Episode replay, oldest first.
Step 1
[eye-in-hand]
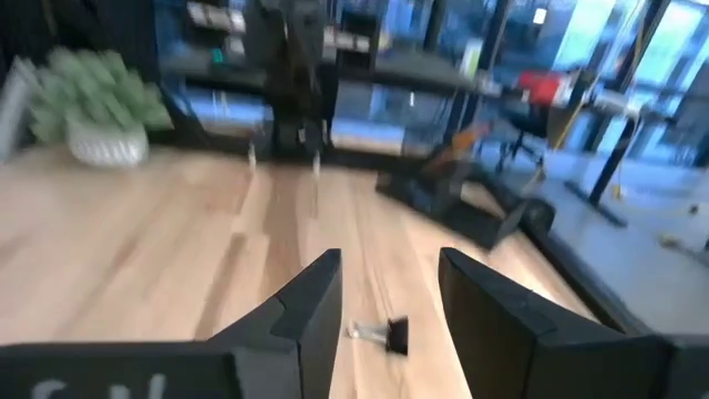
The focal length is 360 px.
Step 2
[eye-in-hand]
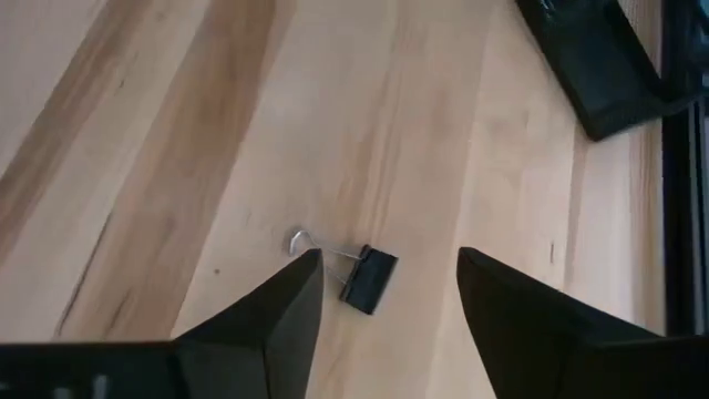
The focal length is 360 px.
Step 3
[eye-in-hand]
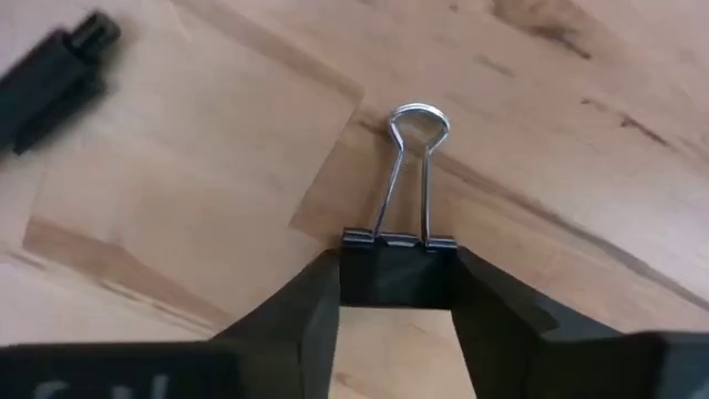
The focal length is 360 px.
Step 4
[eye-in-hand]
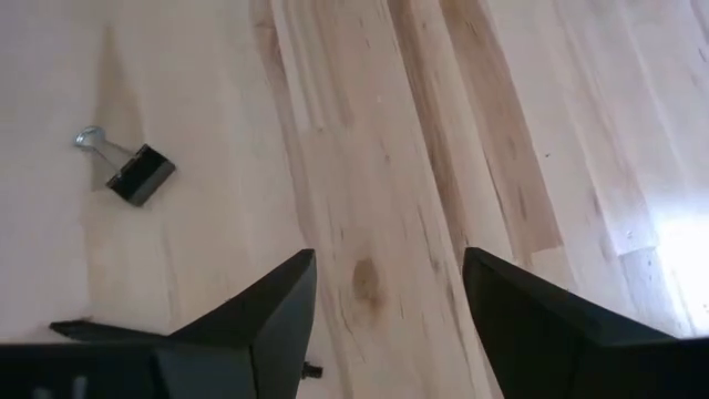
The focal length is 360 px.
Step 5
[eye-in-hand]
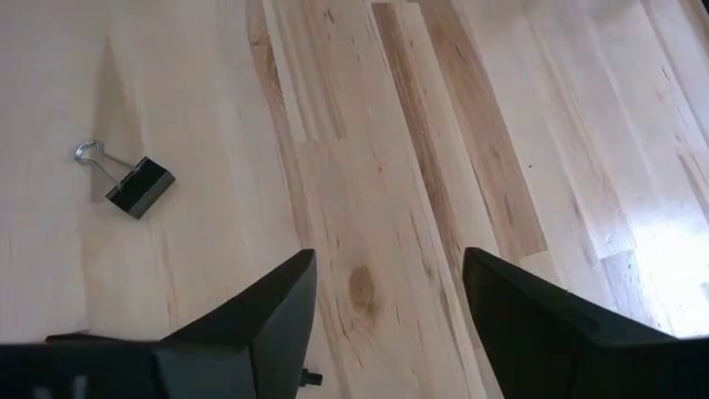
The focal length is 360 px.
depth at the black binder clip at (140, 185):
20.7 centimetres
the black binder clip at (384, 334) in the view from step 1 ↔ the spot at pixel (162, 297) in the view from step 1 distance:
20.2 centimetres
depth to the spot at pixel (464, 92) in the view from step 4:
27.3 centimetres
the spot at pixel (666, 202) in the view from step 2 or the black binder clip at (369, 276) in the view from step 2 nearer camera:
The black binder clip at (369, 276) in the view from step 2
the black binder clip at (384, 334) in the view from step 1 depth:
32.5 centimetres
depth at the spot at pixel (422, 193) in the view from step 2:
21.6 centimetres
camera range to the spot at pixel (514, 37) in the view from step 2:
26.8 centimetres
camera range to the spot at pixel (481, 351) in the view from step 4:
23.7 centimetres
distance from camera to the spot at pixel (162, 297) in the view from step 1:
31.8 centimetres
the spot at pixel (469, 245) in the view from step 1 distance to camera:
48.4 centimetres
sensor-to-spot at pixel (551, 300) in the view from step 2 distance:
7.0 centimetres
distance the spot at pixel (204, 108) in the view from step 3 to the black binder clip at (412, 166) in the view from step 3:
5.7 centimetres
